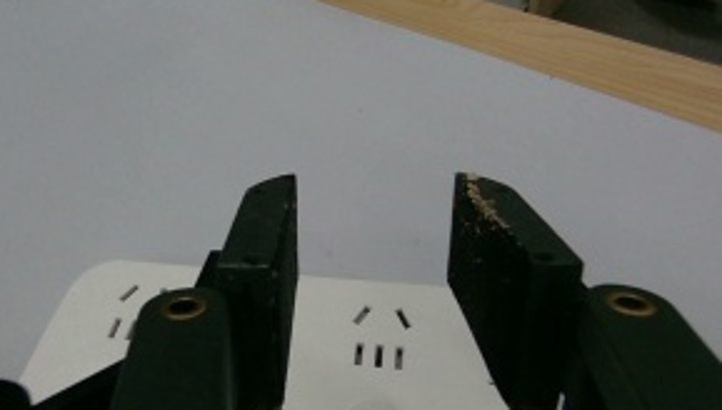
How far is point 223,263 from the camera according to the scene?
0.077 metres

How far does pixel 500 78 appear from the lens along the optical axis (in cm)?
33.3

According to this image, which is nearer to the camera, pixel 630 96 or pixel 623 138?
pixel 623 138

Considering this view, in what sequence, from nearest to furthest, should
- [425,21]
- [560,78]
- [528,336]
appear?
1. [528,336]
2. [560,78]
3. [425,21]

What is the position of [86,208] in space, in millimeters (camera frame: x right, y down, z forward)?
(-138, 2, 264)

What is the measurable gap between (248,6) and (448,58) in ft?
0.532

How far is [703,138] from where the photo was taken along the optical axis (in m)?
0.285

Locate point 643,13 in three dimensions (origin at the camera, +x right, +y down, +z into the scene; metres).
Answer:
(0.773, -0.525, 1.526)

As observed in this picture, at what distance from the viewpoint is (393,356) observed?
0.172m

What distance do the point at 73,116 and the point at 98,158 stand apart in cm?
4.9

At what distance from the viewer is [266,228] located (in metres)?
0.087

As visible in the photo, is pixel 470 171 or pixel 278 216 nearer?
pixel 278 216

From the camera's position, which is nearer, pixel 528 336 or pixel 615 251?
pixel 528 336

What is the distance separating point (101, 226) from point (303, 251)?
0.332ft

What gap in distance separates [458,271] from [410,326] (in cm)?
8.6

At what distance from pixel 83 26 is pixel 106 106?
0.373 feet

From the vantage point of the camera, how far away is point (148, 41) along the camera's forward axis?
37.7cm

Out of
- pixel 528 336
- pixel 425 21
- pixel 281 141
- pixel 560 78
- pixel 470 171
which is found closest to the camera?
pixel 528 336

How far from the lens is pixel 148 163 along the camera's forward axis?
287 millimetres

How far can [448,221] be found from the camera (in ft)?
0.832

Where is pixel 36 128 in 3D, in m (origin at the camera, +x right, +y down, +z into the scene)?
(-0.193, -0.045, 0.311)

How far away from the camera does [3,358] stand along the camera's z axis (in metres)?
0.207

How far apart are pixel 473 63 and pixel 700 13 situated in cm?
151.8
